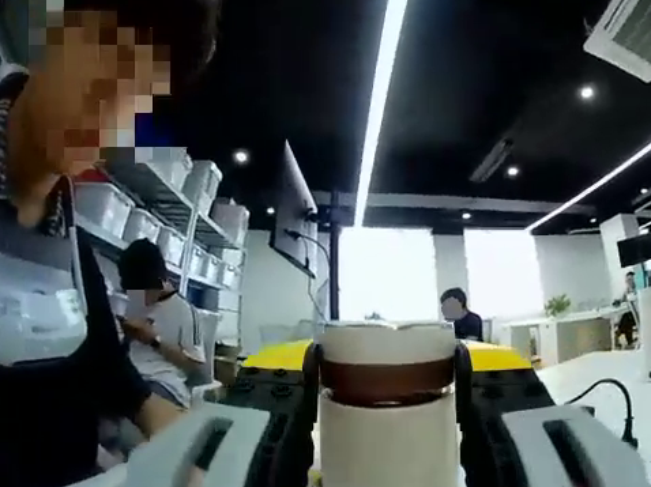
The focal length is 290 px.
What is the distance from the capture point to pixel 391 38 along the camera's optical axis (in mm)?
1467

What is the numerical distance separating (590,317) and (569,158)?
6.829 feet

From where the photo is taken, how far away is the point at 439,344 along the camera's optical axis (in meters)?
0.10

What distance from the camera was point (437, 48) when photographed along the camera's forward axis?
1758mm

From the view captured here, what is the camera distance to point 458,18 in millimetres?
1445

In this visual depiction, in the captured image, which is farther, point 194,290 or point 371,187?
point 371,187

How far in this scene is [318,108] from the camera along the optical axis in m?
2.60

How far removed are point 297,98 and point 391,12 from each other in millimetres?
1372

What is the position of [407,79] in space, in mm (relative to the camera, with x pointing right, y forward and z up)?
(672, 2146, 1433)

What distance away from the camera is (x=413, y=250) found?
468.2 centimetres

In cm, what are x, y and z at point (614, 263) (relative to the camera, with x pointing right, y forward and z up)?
(512.6, 322.4, -54.5)

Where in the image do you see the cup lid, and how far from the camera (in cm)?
(388, 367), 9.3 cm

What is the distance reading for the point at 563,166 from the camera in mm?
2792

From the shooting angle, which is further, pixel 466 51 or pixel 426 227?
pixel 426 227

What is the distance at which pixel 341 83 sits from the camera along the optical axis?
7.467 feet

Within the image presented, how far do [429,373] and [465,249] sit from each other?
5136mm

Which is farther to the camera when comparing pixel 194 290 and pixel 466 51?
pixel 194 290

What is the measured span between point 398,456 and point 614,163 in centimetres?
472.3
